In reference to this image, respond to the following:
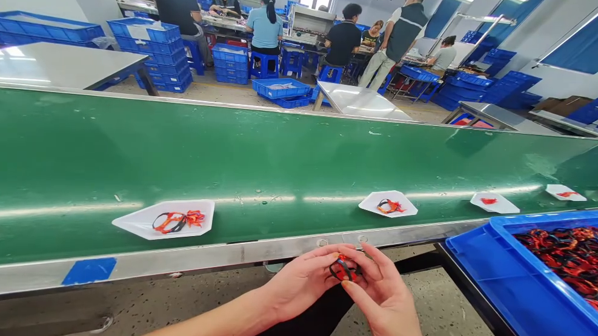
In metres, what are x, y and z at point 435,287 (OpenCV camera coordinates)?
(0.733, 0.852, 0.931)

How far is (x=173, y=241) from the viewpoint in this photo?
11.92 inches

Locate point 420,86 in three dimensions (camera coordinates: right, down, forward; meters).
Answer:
(2.419, -2.116, 3.820)

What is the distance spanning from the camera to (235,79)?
2.565m

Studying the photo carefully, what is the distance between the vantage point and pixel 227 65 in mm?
2476

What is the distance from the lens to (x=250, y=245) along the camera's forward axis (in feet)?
0.989

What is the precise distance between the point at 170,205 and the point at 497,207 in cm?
76.2

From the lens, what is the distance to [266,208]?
1.204ft

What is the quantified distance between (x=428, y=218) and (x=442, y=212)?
1.90 inches

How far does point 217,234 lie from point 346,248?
21.8 centimetres

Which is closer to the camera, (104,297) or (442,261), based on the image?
(442,261)

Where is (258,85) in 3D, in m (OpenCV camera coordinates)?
(-0.466, -1.255, 2.308)

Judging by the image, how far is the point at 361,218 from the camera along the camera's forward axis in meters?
0.404

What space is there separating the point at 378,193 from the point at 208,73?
327.8cm

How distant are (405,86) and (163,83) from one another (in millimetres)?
3989

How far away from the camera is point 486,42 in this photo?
4.577 meters

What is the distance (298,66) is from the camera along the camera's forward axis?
3.443 m

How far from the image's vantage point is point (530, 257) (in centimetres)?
24.9

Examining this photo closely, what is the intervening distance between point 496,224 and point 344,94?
11.292ft
